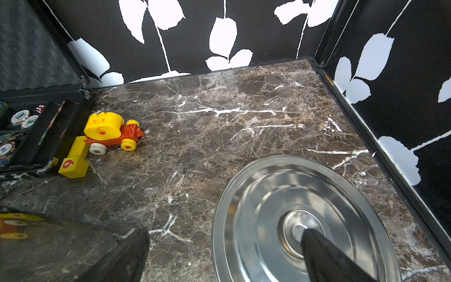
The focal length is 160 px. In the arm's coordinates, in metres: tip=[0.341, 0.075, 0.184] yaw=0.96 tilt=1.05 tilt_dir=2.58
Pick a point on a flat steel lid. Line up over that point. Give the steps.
Flat steel lid: at (268, 195)
Where the gripper would land: (233, 248)
Offset right in the picture ~ 0.062 m
Offset up in the picture ~ 0.072 m
Picture right, in the arm's axes = (cos(yaw), sin(yaw)) = (cos(0.96), sin(0.96)) = (0.574, 0.819)
Picture up, in the arm's axes = (-sin(yaw), cos(yaw)) = (-0.819, 0.574)
Move = offset right * picture right + offset up * picture up = 0.062 * (0.574, 0.819) + 0.072 * (-0.819, 0.574) = (-0.023, 0.092) m
Target = tip + move = (0.341, 0.075) + (-0.023, 0.092) = (0.318, 0.167) m
Length of the move = sqrt((-0.023)**2 + 0.092**2) = 0.095 m
Lined up already (within 0.02 m)? 0.095 >= 0.02, so no
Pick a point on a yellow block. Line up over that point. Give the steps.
Yellow block: at (73, 163)
Where the gripper would land: (233, 248)
Offset right in the picture ~ -0.297 m
Offset up in the picture ~ 0.124 m
Picture right, in the arm's axes = (cos(yaw), sin(yaw)) = (cos(0.96), sin(0.96)) = (0.574, 0.819)
Picture up, in the arm's axes = (-sin(yaw), cos(yaw)) = (-0.819, 0.574)
Move = offset right * picture right + offset up * picture up = -0.297 * (0.574, 0.819) + 0.124 * (-0.819, 0.574) = (-0.272, -0.172) m
Target = tip + move = (0.341, 0.075) + (-0.272, -0.172) = (0.069, -0.097) m
Length of the move = sqrt((-0.272)**2 + (-0.172)**2) = 0.322 m
Lined up already (within 0.02 m)? 0.322 >= 0.02, so no
